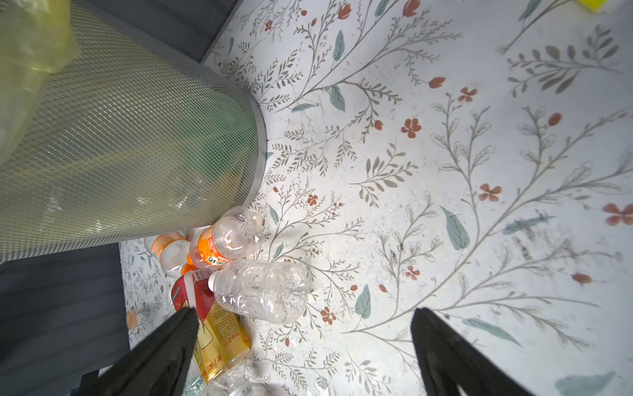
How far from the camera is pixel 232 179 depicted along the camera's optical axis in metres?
0.290

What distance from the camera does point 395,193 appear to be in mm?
213

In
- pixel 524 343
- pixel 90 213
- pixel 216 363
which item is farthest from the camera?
pixel 216 363

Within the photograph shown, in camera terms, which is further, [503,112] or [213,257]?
[213,257]

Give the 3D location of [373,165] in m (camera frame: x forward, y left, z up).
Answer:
(0.227, -0.069, 0.027)

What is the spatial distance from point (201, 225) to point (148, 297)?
1.358 ft

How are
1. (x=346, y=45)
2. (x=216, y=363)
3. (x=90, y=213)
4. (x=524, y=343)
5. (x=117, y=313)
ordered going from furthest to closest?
(x=117, y=313), (x=216, y=363), (x=346, y=45), (x=90, y=213), (x=524, y=343)

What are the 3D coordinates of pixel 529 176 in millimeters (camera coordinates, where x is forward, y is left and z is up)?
(157, -159, 11)

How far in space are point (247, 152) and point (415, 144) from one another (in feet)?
0.664

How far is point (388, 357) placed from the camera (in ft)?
0.703

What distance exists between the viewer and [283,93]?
30.4 centimetres

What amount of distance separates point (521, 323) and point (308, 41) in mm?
327

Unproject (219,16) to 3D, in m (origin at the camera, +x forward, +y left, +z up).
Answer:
(0.411, 0.158, 0.307)

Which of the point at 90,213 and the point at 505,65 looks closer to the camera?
the point at 505,65

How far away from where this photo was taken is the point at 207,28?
41.9cm

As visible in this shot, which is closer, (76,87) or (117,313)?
(76,87)

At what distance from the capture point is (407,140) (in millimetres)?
207

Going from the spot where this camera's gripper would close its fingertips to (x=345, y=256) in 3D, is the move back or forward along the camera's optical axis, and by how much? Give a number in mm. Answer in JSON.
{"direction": "forward", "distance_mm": 149}

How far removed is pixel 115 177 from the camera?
19.6 centimetres

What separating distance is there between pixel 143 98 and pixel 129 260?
0.662 meters

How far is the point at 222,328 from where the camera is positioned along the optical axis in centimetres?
31.5

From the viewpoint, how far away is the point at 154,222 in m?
0.257

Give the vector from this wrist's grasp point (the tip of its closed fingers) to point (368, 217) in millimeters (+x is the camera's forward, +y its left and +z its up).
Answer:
(134, -66, 27)

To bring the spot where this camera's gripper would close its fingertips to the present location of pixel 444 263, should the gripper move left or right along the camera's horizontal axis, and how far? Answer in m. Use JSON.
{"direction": "right", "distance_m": 0.119}

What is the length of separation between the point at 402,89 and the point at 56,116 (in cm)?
27.3

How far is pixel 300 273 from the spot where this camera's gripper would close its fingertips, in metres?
0.184

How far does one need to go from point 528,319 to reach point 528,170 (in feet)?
0.322
